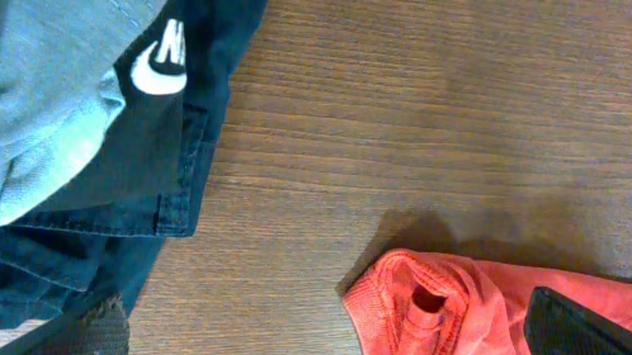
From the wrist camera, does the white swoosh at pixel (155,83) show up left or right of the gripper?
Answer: left
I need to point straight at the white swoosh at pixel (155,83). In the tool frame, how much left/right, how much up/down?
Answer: left 5.4 centimeters / up 3.9 centimeters
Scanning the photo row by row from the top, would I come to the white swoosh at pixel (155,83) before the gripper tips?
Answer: yes
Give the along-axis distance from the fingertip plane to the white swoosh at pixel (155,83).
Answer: ~5.7 centimeters
